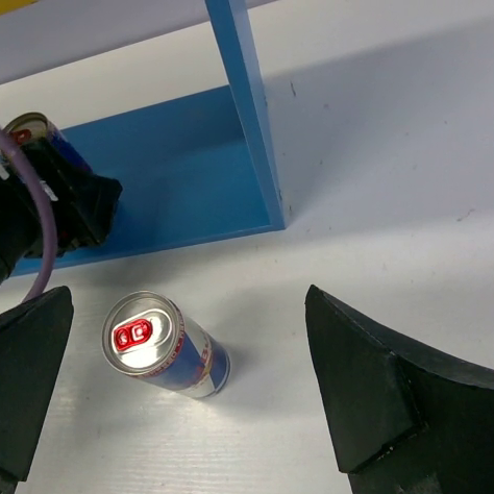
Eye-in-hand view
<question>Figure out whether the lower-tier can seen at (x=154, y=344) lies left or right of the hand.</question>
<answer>left</answer>
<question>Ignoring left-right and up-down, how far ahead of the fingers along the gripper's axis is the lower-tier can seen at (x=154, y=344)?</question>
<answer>2.9 centimeters</answer>
